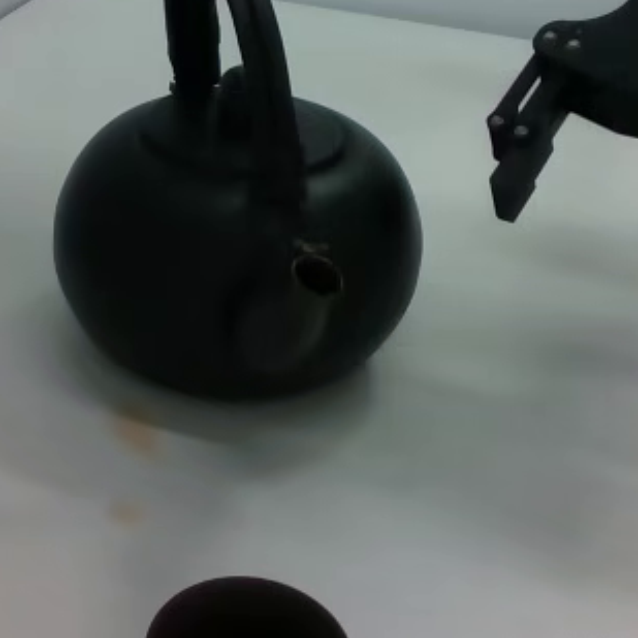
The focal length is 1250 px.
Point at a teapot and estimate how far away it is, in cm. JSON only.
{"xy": [240, 226], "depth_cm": 39.1}
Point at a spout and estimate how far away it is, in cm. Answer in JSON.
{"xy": [281, 323], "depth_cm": 38.6}
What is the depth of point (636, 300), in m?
0.531
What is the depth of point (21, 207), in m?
0.569
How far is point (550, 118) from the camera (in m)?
0.417
